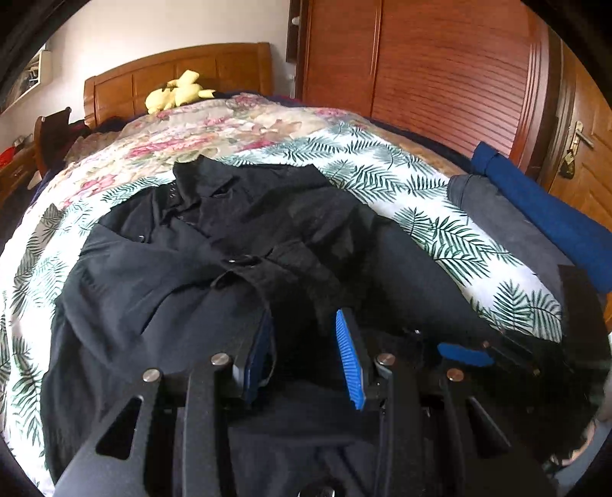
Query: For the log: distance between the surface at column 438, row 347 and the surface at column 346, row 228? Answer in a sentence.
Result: It comes to 6.4 in.
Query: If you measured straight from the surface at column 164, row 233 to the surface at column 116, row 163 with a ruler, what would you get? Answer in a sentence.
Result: I'd say 24.6 in.
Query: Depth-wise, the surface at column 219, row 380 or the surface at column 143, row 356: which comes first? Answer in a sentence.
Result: That's the surface at column 219, row 380.
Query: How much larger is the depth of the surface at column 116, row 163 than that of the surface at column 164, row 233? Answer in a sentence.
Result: It's 11.7 in deeper.
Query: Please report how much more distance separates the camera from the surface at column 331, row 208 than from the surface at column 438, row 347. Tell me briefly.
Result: About 4.6 in further away.
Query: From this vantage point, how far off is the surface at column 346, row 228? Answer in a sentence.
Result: I'd say 10.4 in.
